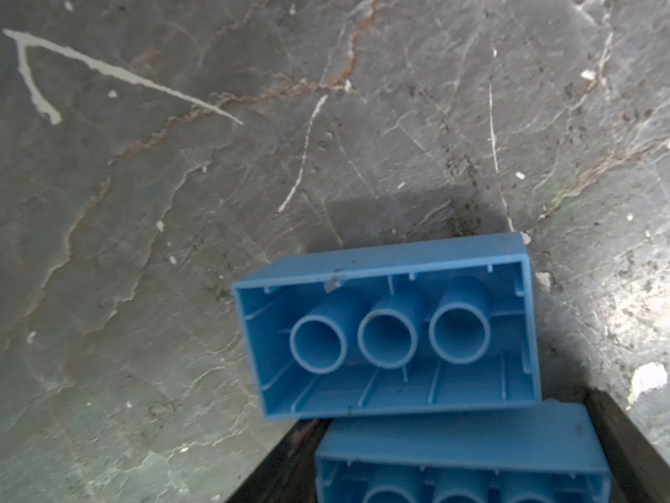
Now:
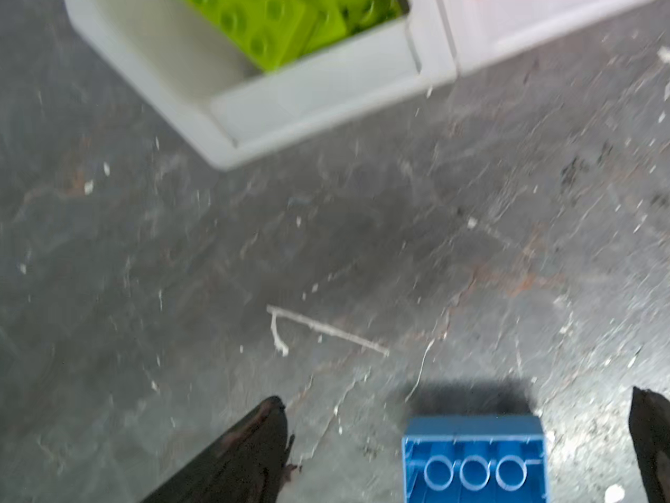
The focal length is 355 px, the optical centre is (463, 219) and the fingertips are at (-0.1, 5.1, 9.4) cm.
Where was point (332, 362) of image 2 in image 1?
[140, 137]
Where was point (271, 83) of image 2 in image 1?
out of view
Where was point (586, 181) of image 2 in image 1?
out of view
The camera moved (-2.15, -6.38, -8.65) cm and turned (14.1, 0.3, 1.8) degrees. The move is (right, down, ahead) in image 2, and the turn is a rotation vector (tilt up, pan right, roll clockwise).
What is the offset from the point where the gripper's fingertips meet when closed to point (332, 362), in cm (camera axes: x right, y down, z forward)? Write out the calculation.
Match in image 1: (140, 137)
Lens distortion: small
With the camera's turn undone = (140, 137) rotated by (-14.1, -0.3, -1.8) degrees = (143, 236)
Parallax in x = 143 - 332 = -189 px
Pixels from centre = 143 - 463 = -320 px
Depth = (focal length · move right - pixels from centre · move ahead) / parallax = (355 · (-2.15) - (-320) · (-8.65)) / (-189) = (-763.25 - 2768) / (-189) = -3531.25 / (-189) = 18.7 cm
Right of the camera ≈ -7.0 cm
Down from the camera ≈ 7.1 cm
From the fingertips = (right, down, depth) - fingertips = (-7.0, 7.1, 18.7) - (-0.1, 5.1, 9.4) = (-6.9, 2.0, 9.3) cm
Between the fingers? no
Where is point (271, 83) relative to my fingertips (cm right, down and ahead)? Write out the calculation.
Match in image 1: out of view, so can't triangulate
Estimated depth ≈ 14.9 cm
Right of the camera ≈ -8.1 cm
Down from the camera ≈ -5.3 cm
From the fingertips = (right, down, depth) - fingertips = (-8.1, -5.3, 14.9) - (-0.1, 5.1, 9.4) = (-8.0, -10.4, 5.5) cm
Between the fingers? no
